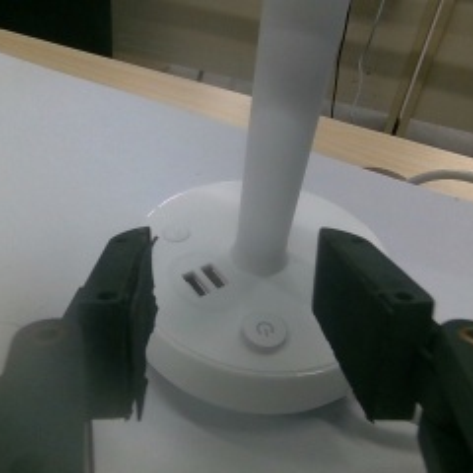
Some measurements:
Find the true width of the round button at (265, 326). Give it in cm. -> 1.5
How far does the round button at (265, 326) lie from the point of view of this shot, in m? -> 0.150
